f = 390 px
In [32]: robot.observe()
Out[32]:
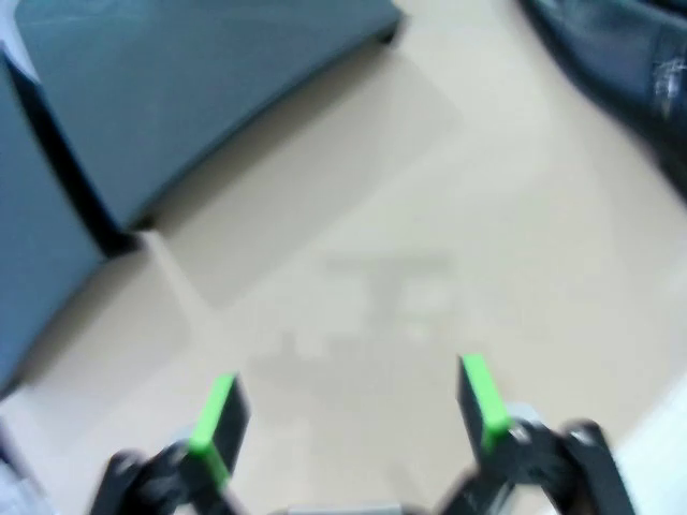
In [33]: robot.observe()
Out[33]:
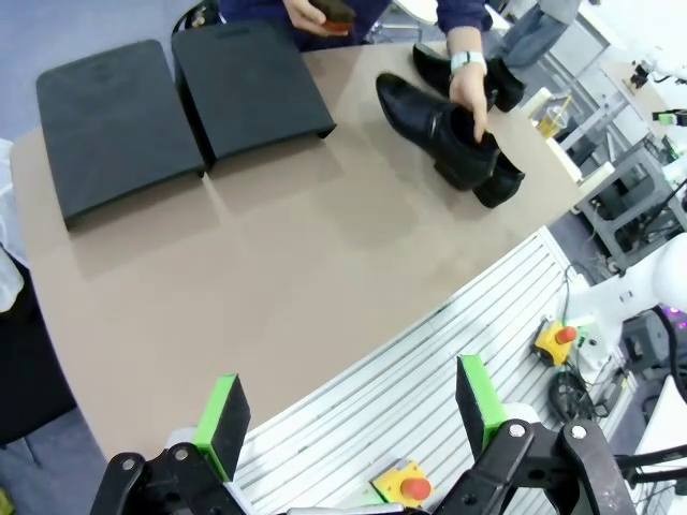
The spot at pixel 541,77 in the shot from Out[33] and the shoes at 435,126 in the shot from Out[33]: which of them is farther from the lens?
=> The spot at pixel 541,77 in the shot from Out[33] is deeper.
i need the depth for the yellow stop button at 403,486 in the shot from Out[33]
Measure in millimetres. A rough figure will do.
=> The camera is 544 mm from the yellow stop button at 403,486 in the shot from Out[33].
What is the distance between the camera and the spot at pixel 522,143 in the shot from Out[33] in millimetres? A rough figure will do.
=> About 923 mm from the camera.
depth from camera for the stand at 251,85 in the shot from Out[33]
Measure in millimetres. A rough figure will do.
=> About 562 mm from the camera.
